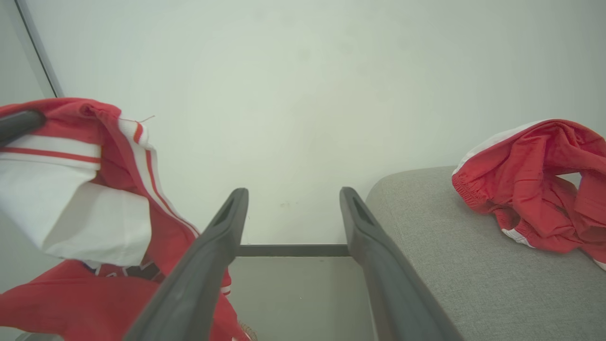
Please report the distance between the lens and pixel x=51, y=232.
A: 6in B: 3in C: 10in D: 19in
A
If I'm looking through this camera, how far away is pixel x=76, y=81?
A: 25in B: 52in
A
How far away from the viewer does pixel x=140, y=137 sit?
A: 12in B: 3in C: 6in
C
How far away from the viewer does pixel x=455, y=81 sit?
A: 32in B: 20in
B
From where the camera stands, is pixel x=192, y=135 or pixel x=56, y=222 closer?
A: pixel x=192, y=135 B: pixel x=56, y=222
B
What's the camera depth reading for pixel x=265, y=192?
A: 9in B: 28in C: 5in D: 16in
B
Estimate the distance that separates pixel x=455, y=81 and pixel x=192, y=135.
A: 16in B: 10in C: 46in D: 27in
D
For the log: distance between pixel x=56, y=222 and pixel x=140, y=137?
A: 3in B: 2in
A
